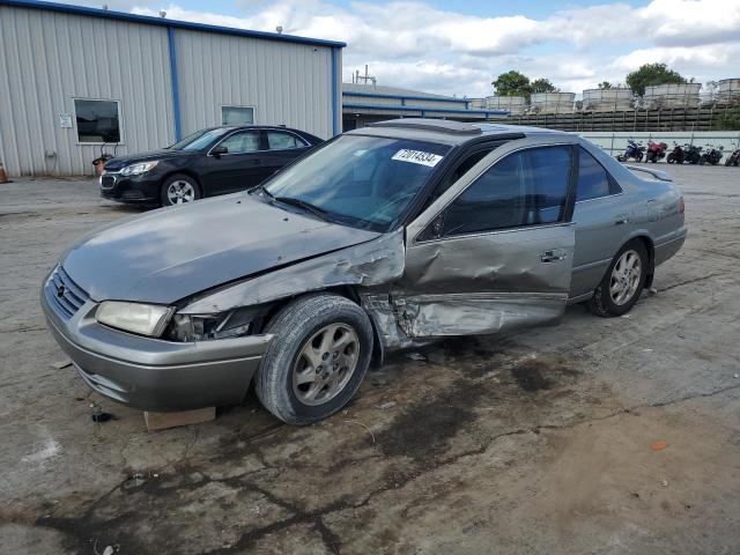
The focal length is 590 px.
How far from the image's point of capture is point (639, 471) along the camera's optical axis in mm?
2904

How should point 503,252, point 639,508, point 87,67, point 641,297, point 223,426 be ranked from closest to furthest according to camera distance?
point 639,508 → point 223,426 → point 503,252 → point 641,297 → point 87,67

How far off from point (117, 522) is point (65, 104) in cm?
1541

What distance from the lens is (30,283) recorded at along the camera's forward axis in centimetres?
557

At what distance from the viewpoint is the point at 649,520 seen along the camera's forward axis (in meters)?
2.54

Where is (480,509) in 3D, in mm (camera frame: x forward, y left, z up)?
(2586, -486, -1021)

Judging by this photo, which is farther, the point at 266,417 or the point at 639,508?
the point at 266,417

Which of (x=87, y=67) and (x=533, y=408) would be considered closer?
(x=533, y=408)

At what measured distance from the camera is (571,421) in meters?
3.36

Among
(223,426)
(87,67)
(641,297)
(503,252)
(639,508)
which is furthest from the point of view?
(87,67)

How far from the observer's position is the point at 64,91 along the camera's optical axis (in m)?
15.0

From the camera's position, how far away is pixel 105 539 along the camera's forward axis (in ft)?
7.70

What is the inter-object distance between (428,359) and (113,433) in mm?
2056

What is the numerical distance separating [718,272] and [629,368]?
11.6 feet

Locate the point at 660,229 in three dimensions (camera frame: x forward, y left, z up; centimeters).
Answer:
(518, -256, 42)

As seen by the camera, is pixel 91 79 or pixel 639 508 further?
pixel 91 79

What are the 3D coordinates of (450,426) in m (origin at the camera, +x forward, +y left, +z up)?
(3.26, -0.45, -0.83)

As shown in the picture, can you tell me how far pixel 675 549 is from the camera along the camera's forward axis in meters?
2.37

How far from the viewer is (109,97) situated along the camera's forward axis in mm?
15680

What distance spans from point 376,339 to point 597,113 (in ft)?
159

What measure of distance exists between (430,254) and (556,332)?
1.82 metres

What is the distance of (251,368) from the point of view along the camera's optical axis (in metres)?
2.87

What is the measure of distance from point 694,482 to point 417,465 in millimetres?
1325
